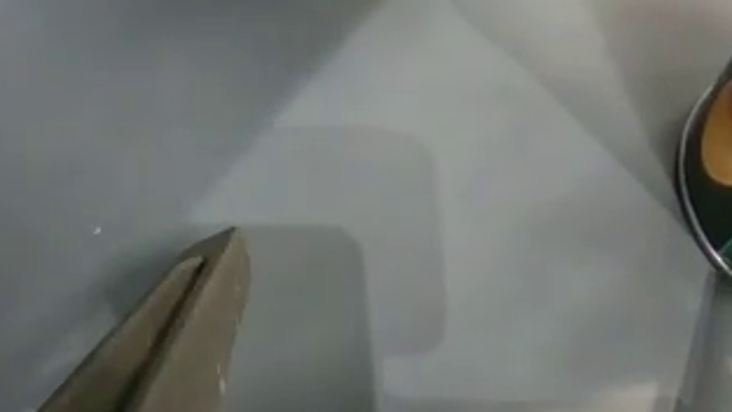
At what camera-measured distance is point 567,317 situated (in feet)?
0.492

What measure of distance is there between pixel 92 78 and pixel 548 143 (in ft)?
0.329

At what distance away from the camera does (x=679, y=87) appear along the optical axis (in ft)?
0.565

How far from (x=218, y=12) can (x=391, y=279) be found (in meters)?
0.077

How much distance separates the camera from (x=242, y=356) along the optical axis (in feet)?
0.497

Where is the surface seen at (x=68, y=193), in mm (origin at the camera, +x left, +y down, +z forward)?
(60, -2, 170)

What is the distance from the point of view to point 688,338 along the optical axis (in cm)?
14.6

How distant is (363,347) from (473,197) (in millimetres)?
40

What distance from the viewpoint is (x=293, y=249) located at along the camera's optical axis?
16.1cm

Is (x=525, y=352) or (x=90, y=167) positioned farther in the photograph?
(x=90, y=167)

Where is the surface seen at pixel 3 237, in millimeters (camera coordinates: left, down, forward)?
(71, 7, 166)

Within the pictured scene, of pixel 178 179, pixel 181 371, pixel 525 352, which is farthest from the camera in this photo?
pixel 178 179

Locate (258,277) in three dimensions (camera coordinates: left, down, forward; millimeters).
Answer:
(21, 15, 158)

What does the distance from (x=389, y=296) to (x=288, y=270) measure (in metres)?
0.021

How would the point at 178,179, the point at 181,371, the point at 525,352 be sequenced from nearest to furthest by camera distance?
the point at 181,371 → the point at 525,352 → the point at 178,179

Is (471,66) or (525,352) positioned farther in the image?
(471,66)

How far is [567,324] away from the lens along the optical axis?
149 mm

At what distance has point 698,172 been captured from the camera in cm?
15.3

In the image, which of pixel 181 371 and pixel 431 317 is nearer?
pixel 181 371

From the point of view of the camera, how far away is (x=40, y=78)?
0.183 meters

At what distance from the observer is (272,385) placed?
0.148m

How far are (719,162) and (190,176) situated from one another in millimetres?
108

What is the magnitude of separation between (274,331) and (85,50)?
0.079m
